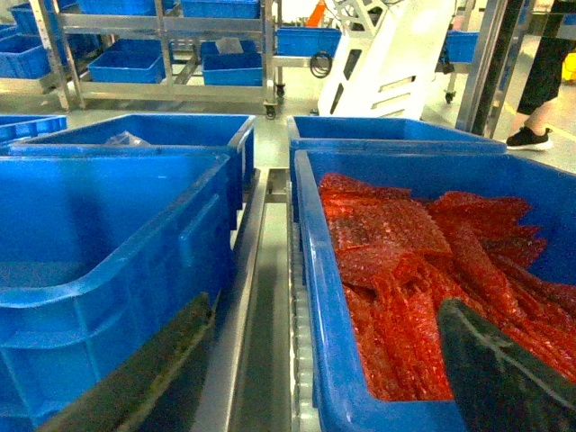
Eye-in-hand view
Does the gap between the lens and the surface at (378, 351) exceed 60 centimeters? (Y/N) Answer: N
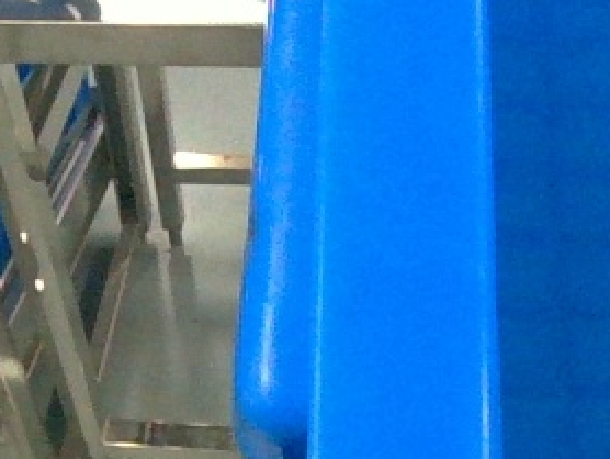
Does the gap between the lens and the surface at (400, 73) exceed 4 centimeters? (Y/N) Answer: Y
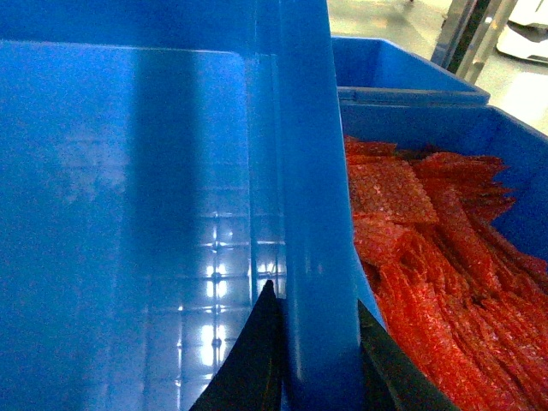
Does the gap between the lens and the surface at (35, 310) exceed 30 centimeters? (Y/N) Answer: N
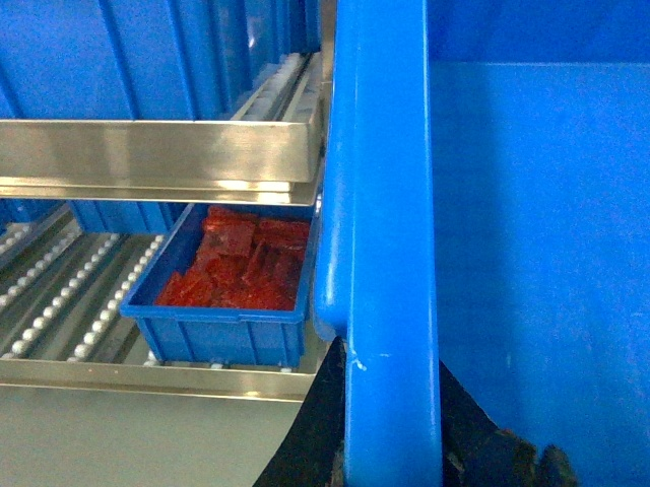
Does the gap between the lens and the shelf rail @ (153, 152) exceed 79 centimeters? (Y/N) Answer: N
